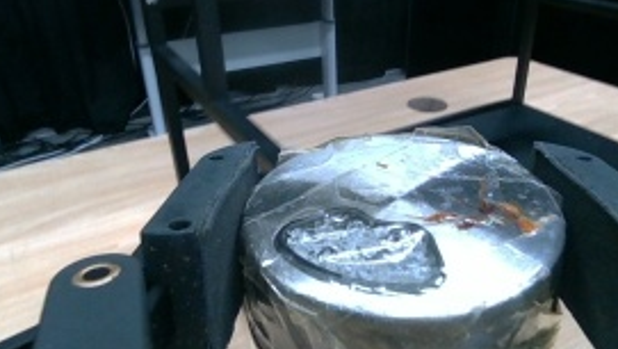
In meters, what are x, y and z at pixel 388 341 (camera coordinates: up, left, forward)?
(-0.022, -0.010, 0.065)

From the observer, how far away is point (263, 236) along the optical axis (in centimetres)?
8.2

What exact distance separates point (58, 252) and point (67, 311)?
0.986ft

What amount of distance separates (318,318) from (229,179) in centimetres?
3.2

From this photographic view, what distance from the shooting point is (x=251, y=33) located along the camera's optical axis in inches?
70.79

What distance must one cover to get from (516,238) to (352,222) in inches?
1.02

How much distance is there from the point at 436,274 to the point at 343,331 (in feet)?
0.050

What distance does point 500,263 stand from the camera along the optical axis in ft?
0.232

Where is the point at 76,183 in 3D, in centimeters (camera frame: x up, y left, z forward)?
(-0.7, 18.2, 40.2)

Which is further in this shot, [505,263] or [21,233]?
[21,233]

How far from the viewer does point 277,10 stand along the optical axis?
1822mm

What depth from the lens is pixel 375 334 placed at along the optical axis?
65 millimetres

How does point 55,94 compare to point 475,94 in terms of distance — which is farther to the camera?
point 55,94

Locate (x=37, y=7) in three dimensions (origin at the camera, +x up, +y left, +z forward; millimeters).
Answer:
(603, 977, 1826)

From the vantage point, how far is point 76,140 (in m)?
2.046

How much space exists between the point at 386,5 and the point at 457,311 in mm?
2206

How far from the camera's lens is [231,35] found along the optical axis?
5.859ft

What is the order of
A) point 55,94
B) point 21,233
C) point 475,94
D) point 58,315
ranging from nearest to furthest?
point 58,315 → point 21,233 → point 475,94 → point 55,94

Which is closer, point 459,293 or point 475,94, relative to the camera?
point 459,293

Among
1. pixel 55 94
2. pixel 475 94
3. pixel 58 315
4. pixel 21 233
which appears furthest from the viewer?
pixel 55 94

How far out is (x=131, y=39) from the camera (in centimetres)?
193.5

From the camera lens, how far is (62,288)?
2.64 inches

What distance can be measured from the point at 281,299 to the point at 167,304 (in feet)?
0.054
